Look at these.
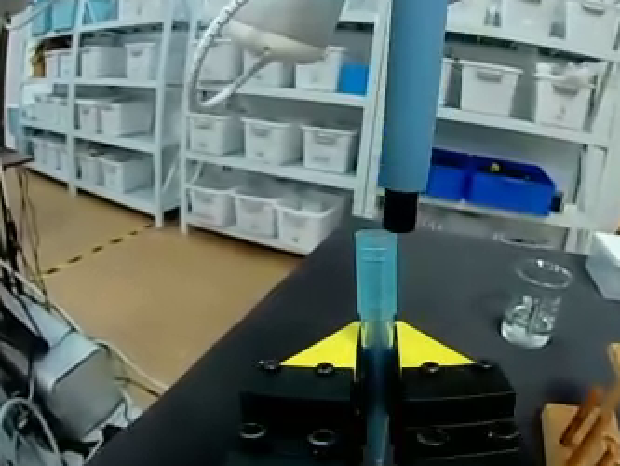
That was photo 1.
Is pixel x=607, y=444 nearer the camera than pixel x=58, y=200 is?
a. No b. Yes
b
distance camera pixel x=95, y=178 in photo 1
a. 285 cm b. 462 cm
a
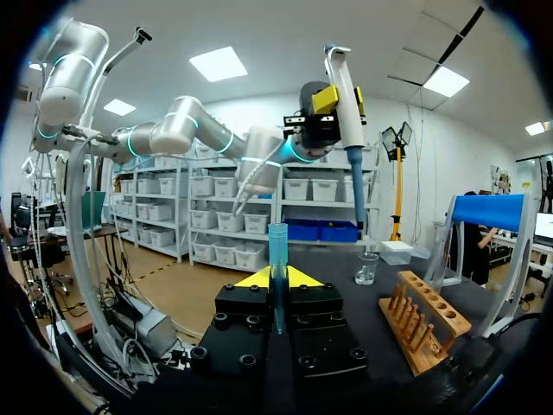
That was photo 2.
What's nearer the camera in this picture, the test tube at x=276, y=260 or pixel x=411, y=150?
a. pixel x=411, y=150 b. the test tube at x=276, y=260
b
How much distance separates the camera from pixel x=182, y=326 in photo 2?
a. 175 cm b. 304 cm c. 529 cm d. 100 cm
d
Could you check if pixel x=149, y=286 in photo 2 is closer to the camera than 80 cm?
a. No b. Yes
a
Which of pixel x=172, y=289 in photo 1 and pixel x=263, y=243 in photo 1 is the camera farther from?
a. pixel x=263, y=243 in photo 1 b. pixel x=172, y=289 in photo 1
a
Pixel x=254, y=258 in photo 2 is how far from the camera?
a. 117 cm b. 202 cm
b
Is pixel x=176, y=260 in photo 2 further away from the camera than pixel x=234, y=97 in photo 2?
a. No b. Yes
a
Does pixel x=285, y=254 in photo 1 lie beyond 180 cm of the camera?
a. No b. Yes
b
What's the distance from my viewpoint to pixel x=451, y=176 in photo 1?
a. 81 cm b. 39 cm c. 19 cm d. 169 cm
d
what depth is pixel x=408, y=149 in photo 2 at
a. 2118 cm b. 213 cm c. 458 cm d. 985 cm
b
